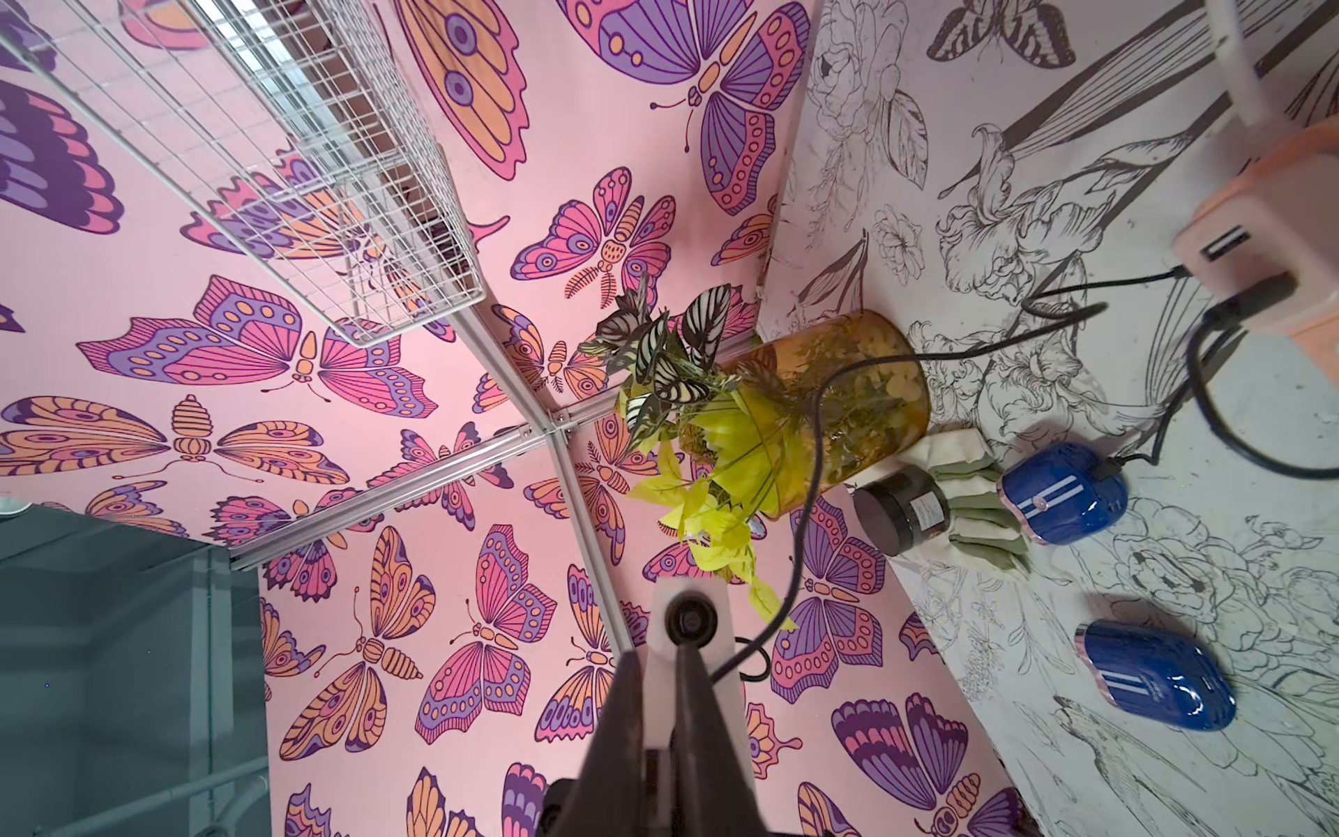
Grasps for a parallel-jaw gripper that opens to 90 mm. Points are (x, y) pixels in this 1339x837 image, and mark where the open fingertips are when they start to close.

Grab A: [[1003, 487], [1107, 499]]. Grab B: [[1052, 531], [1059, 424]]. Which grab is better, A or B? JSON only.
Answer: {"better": "B", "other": "finger_hits_object"}

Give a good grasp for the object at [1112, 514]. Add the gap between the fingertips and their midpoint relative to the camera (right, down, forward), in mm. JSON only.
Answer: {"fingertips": [[1047, 425], [1142, 534]], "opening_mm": 75, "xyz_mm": [279, 40, 301]}

